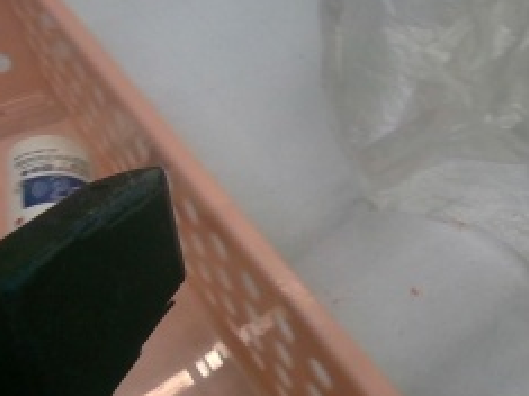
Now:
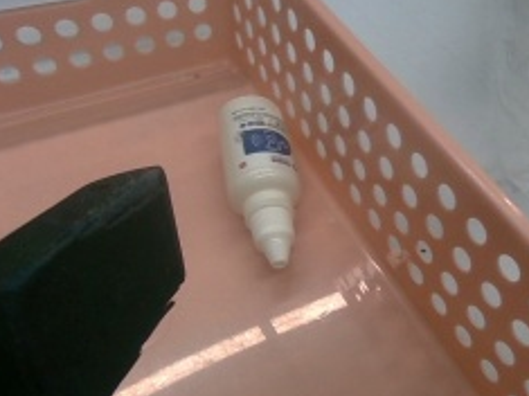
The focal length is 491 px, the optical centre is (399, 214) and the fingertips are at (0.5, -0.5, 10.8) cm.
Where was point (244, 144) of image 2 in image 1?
[24, 196]
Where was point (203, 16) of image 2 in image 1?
out of view
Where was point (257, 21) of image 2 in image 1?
[43, 49]
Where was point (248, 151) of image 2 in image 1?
[28, 204]
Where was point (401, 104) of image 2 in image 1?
[164, 148]
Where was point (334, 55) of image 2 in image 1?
[99, 87]
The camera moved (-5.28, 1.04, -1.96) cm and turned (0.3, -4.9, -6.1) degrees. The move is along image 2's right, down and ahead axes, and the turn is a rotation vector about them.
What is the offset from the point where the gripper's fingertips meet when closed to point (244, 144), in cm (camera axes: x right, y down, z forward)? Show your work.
Same point in image 1: (24, 196)
Lens distortion: small
Without the rotation = (24, 196) rotated by (-0.3, 4.9, 6.1) degrees = (90, 164)
Parallax in x = 90 - 244 = -154 px
Pixels from centre = 90 - 399 = -309 px
Depth = (focal length * move right - pixels from centre * move ahead) / parallax = (491 * (-5.28) - (-309) * (-1.96)) / (-154) = (-2592.48 - 605.64) / (-154) = -3198.12 / (-154) = 20.8 cm
Right of the camera = (x - centre x) * depth / focal length = (244 - 399) * 20.8 / 491 = -6.6 cm
Down from the camera = (y - centre y) * depth / focal length = (144 - 214) * 20.8 / 491 = -3.0 cm
Offset = (right, down, depth) - fingertips = (-6.6, -3.0, 20.8) - (0.5, -0.5, 10.8) = (-7.1, -2.5, 10.0) cm
Would the fingertips close on that exact spot? no
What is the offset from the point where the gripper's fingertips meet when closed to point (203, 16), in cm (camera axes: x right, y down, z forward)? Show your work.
Same point in image 1: out of view, so can't triangulate
Depth by eye: about 25.3 cm
Right of the camera = (x - centre x) * depth / focal length = (203 - 399) * 25.3 / 491 = -10.1 cm
Down from the camera = (y - centre y) * depth / focal length = (16 - 214) * 25.3 / 491 = -10.2 cm
Offset = (right, down, depth) - fingertips = (-10.1, -10.2, 25.3) - (0.5, -0.5, 10.8) = (-10.6, -9.7, 14.5) cm
Would the fingertips close on that exact spot? no
